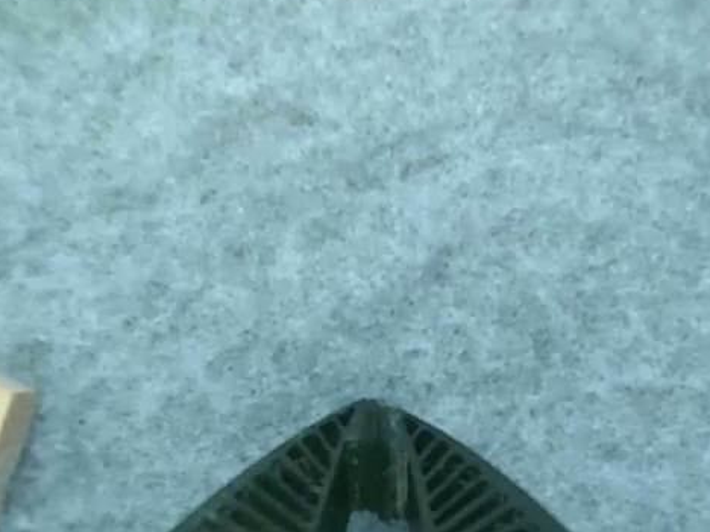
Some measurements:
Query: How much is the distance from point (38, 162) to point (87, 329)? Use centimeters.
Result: 3.6
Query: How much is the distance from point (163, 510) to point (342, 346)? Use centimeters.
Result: 4.5
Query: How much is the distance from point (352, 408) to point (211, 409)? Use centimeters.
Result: 2.8
